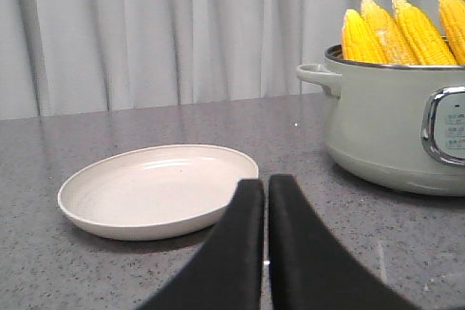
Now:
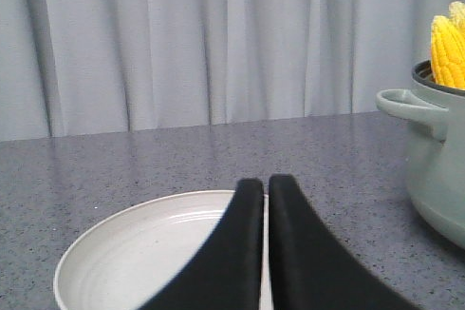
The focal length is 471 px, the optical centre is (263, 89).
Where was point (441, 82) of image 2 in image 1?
[346, 58]
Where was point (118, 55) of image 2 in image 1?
[98, 45]
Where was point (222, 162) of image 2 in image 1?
[187, 130]
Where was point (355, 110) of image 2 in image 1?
[303, 91]
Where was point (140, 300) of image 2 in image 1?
[121, 211]
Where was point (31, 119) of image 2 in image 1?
[22, 100]
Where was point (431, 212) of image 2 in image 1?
[334, 151]
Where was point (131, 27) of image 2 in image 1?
[109, 20]
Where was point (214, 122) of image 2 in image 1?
[183, 102]
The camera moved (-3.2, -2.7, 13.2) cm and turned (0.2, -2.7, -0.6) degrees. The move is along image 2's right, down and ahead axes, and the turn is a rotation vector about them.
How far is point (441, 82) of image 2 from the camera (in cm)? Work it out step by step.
In image 1: (346, 58)
Lens distortion: small
Corrected for the turn = (346, 58) rotated by (-0.2, 2.7, 0.6) degrees = (369, 60)
Disparity in x = 369 - 441 = -72 px
Pixels from centre = 369 - 263 = 106 px
Depth = (focal length * move right - pixels from centre * move ahead) / disparity = (471 * (-3.2) - 106 * 13.2) / (-72) = (-1507.2 - 1399.2) / (-72) = -2906.4 / (-72) = 40.4 cm
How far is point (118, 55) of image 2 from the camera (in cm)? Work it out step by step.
In image 1: (98, 45)
Lens distortion: small
Corrected for the turn = (98, 45) rotated by (-0.2, 2.7, 0.6) degrees = (123, 46)
Disparity in y = 46 - 55 = -9 px, too small to triangulate
Depth by eye ≈ 73.8 cm
